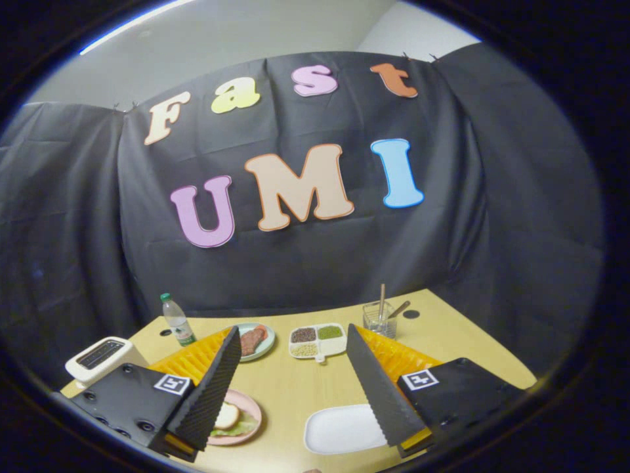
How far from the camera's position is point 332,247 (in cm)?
80.1

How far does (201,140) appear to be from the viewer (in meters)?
0.745

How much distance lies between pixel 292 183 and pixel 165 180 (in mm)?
583

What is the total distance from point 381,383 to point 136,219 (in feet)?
3.801

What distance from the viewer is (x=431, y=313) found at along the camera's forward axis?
59.2cm

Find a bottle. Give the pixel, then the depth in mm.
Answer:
[176, 320], 464 mm

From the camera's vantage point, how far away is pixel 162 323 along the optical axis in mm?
676

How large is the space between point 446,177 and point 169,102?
4.567 ft

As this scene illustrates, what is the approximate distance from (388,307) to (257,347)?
1.303 ft

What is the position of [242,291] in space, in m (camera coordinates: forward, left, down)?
(0.830, 0.298, 0.260)

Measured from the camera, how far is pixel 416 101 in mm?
709

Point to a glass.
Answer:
(379, 320)

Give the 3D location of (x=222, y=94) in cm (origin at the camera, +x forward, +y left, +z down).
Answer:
(71.5, 40.5, -76.6)

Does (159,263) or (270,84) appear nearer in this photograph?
(270,84)

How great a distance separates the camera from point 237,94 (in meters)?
0.716

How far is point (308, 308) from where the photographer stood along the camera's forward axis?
83.6cm

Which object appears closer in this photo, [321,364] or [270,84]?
[321,364]

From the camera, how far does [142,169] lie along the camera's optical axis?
751 millimetres

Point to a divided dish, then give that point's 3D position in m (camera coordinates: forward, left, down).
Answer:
[318,341], at (0.531, -0.015, 0.331)
